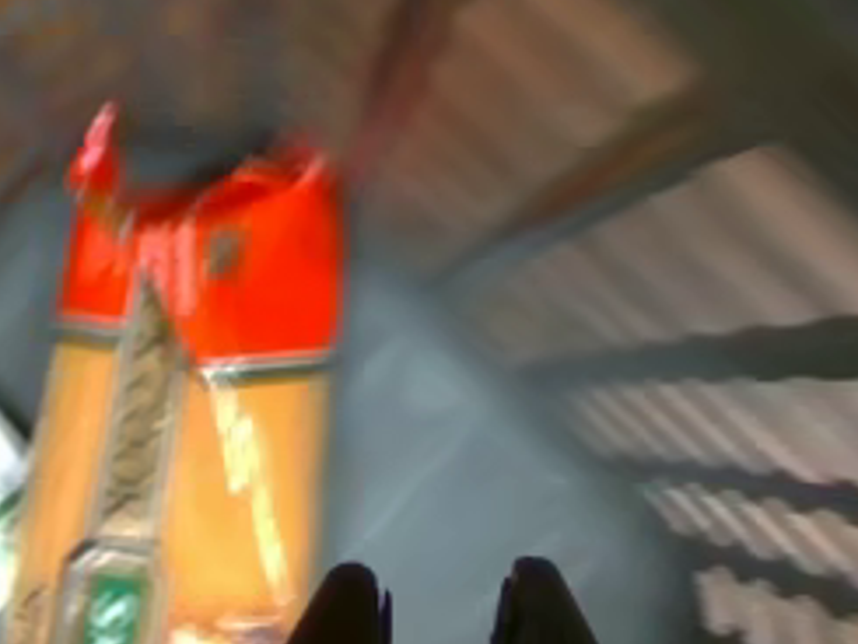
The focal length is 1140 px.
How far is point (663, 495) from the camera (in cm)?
29.1
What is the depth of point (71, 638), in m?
0.269
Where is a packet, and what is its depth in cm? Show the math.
Pixel: (166, 537)
Edge pixels: (32, 475), (312, 518)
Apparent size = sqrt((312 - 32)^2 + (518 - 475)^2) = 283 px
Actual size: about 7.0 cm
Depth = focal length * actual size / apparent size = 1140 * 7.0 / 283 = 28.2 cm
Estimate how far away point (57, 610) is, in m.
0.272
